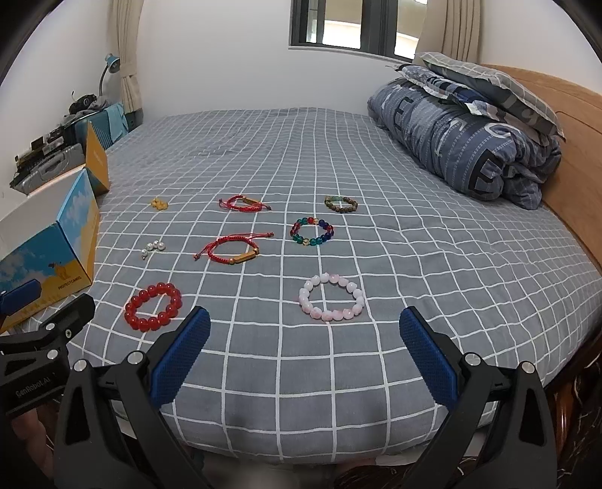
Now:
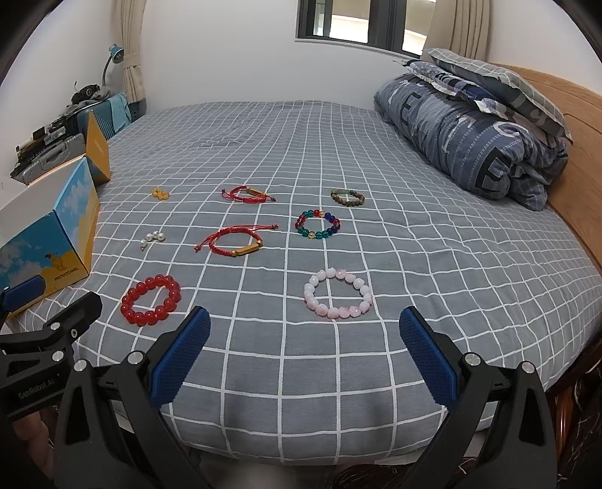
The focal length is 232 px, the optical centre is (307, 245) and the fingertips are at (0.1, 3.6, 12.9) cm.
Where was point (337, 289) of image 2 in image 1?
[331, 293]
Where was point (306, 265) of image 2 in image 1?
[301, 271]
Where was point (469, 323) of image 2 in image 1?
[461, 322]
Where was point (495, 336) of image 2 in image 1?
[487, 334]
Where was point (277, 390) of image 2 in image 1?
[274, 389]
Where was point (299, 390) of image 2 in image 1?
[295, 389]
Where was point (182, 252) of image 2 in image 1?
[182, 261]
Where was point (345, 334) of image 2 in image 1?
[339, 336]
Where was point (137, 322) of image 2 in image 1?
[141, 328]
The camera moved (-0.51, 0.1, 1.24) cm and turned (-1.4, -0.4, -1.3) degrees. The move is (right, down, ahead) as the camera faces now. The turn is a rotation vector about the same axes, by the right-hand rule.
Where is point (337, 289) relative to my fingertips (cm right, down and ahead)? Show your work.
In image 1: (331, 293)
Lens distortion: small
Without the rotation = (331, 293) rotated by (1.4, 0.4, 1.3) degrees = (331, 288)
Parallax in x = 331 − 337 = -6 px, too small to triangulate
Depth by eye ≈ 25.9 cm
Right of the camera = (x − centre x) × depth / focal length = (337 − 307) × 25.9 / 232 = 3.3 cm
Down from the camera = (y − centre y) × depth / focal length = (289 − 245) × 25.9 / 232 = 4.9 cm
From the fingertips = (right, down, depth) − fingertips = (3.3, 4.9, 25.9) − (0.1, 3.6, 12.9) = (3.2, 1.3, 13.0) cm
Between the fingers? no
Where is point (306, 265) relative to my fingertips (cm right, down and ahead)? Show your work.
In image 1: (301, 271)
Lens distortion: small
Without the rotation = (301, 271) rotated by (1.4, 0.4, 1.3) degrees = (302, 265)
Parallax in x = 302 − 306 = -4 px, too small to triangulate
Depth by eye ≈ 28.2 cm
Right of the camera = (x − centre x) × depth / focal length = (306 − 307) × 28.2 / 232 = -0.1 cm
Down from the camera = (y − centre y) × depth / focal length = (265 − 245) × 28.2 / 232 = 2.4 cm
From the fingertips = (right, down, depth) − fingertips = (-0.1, 2.4, 28.2) − (0.1, 3.6, 12.9) = (-0.2, -1.2, 15.3) cm
Between the fingers? no
